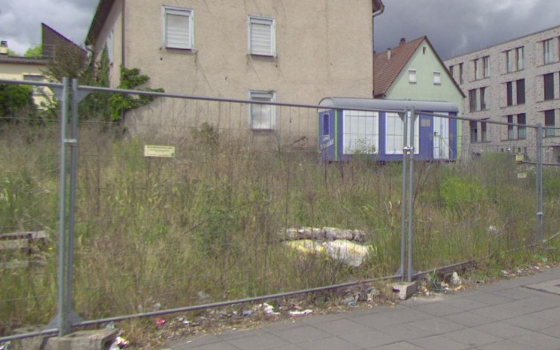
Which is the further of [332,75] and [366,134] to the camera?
[332,75]

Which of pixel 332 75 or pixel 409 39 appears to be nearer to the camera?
pixel 332 75

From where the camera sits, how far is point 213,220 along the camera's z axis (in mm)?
7018

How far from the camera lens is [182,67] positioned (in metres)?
23.4

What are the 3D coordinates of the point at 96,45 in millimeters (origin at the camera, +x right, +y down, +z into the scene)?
(-9714, -6675, 33071)

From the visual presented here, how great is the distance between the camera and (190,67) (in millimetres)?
23465

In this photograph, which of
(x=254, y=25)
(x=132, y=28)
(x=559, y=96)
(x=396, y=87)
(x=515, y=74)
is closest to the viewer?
(x=132, y=28)

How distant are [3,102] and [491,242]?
17369 mm

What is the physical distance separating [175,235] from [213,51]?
58.1 ft

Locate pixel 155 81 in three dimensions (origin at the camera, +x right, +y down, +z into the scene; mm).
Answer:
(-4610, -3390, 22992)

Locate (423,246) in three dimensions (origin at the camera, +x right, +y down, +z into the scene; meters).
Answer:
(2.06, 0.98, 8.39)

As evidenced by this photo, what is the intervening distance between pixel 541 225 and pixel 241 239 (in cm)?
490

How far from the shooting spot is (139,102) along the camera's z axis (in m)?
22.8

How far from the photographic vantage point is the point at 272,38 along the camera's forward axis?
81.1 ft

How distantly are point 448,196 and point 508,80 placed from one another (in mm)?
54781

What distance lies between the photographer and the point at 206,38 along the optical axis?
23.7 meters

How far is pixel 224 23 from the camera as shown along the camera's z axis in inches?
944

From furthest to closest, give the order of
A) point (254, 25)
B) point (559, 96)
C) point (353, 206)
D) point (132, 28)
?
point (559, 96)
point (254, 25)
point (132, 28)
point (353, 206)

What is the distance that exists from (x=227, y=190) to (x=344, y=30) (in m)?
18.7

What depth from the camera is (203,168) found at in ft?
27.2

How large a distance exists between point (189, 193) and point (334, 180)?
321 cm

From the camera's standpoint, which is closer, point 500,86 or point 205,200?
point 205,200

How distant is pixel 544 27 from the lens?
5399cm
